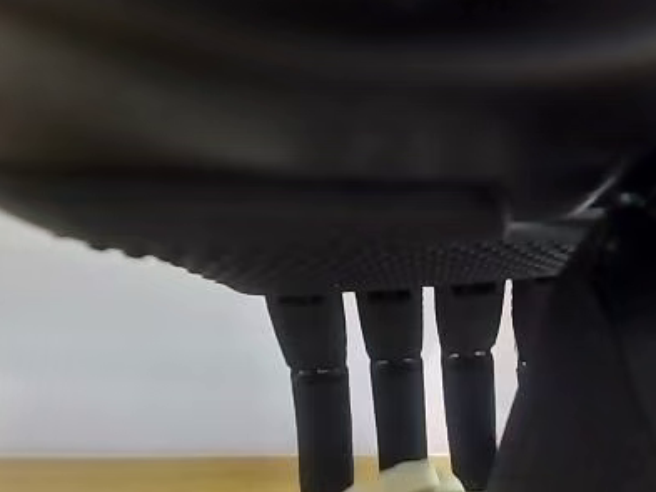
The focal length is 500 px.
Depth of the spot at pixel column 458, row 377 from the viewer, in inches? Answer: 5.3in
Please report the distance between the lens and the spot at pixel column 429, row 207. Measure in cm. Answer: 6.2cm
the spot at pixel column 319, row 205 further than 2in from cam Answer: yes
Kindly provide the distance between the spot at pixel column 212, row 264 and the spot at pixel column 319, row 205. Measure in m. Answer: 0.024m
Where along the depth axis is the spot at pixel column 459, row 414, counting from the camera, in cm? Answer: 13.4cm
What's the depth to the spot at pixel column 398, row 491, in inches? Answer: 4.8in
